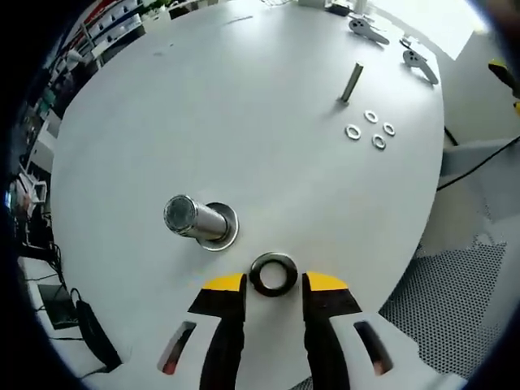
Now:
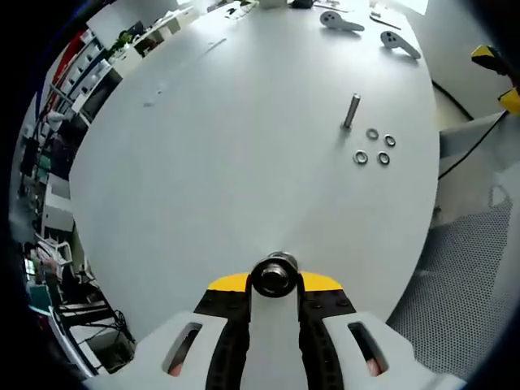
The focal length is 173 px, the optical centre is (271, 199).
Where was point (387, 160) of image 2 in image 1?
[383, 145]
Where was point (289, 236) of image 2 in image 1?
[246, 191]
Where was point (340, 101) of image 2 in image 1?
[343, 80]
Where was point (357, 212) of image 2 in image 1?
[338, 186]
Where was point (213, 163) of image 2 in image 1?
[193, 104]
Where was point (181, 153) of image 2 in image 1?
[168, 93]
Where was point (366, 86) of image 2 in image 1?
[375, 81]
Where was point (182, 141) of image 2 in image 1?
[173, 84]
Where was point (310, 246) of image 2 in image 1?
[269, 210]
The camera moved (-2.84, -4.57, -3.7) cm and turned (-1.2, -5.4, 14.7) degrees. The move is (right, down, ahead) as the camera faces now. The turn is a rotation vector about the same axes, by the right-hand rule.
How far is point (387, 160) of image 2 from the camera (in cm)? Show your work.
Match in image 1: (383, 145)
Lens distortion: too large to triangulate
Depth by eye ≈ 18.2 cm
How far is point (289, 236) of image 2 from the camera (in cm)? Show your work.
Match in image 1: (246, 191)
Lens distortion: small
Corrected for the turn = (246, 191) rotated by (1.2, 5.4, -14.7) degrees = (261, 192)
Parallax in y = 192 - 236 = -44 px
Pixels from centre = 192 - 199 = -7 px
Depth = (focal length × move down - pixels from centre × move ahead) / parallax = (173 × (-4.57) - (-7) × (-3.7)) / (-44) = (-790.61 - 25.9) / (-44) = -816.51 / (-44) = 18.6 cm
